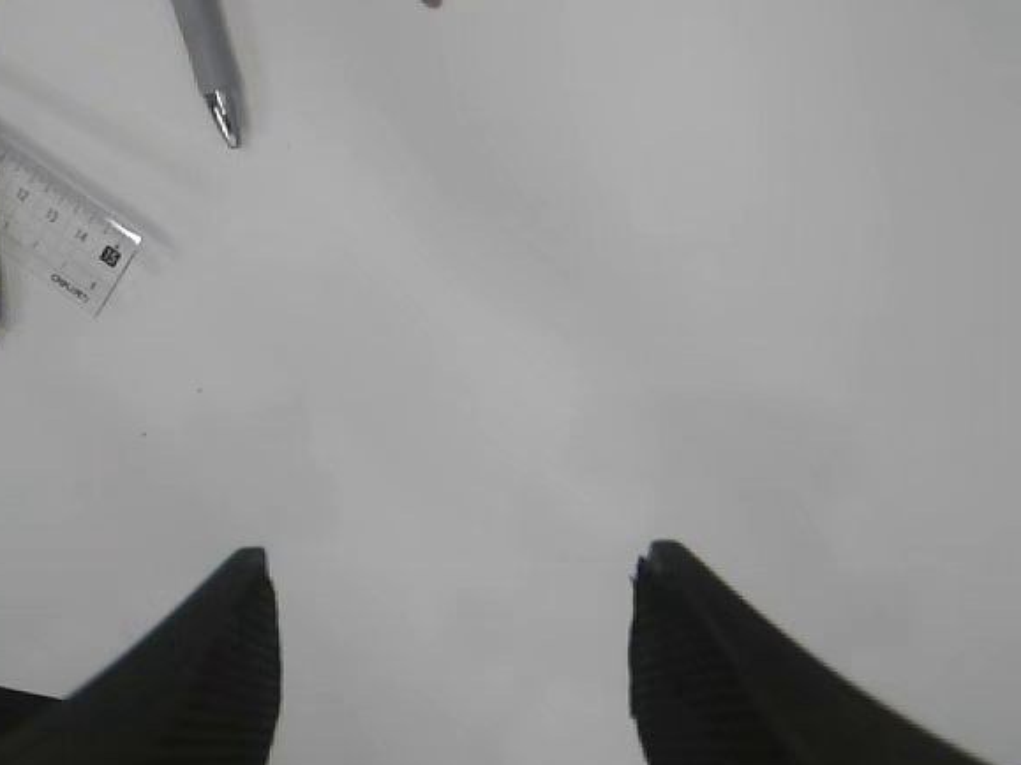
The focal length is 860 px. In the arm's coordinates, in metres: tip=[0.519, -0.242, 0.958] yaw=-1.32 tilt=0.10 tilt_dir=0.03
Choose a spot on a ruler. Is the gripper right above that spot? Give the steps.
Ruler: pixel (52, 228)
Where the gripper would land: (430, 298)
Offset right in the image ~ -0.109 m
Offset up in the image ~ 0.024 m
Image right, in the arm's axes = (cos(yaw), sin(yaw)) = (cos(-1.32), sin(-1.32)) = (0.248, -0.969)
Image up, in the arm's axes = (-sin(yaw), cos(yaw)) = (0.969, 0.248)
Move = offset right * image right + offset up * image up = -0.109 * (0.248, -0.969) + 0.024 * (0.969, 0.248) = (-0.004, 0.112) m
Target = tip + move = (0.519, -0.242) + (-0.004, 0.112) = (0.515, -0.130) m
Distance to move = sqrt((-0.004)**2 + 0.112**2) = 0.112 m
Lined up (within 0.02 m)? 0.112 >= 0.02, so no
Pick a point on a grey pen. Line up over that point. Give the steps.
Grey pen: pixel (219, 67)
Where the gripper would land: (430, 298)
Offset right in the image ~ -0.060 m
Offset up in the image ~ 0.069 m
Image right, in the arm's axes = (cos(yaw), sin(yaw)) = (cos(-1.32), sin(-1.32)) = (0.248, -0.969)
Image up, in the arm's axes = (-sin(yaw), cos(yaw)) = (0.969, 0.248)
Move = offset right * image right + offset up * image up = -0.060 * (0.248, -0.969) + 0.069 * (0.969, 0.248) = (0.052, 0.075) m
Target = tip + move = (0.519, -0.242) + (0.052, 0.075) = (0.571, -0.167) m
Distance to move = sqrt(0.052**2 + 0.075**2) = 0.091 m
Lined up before moving (within 0.02 m)? 0.091 >= 0.02, so no
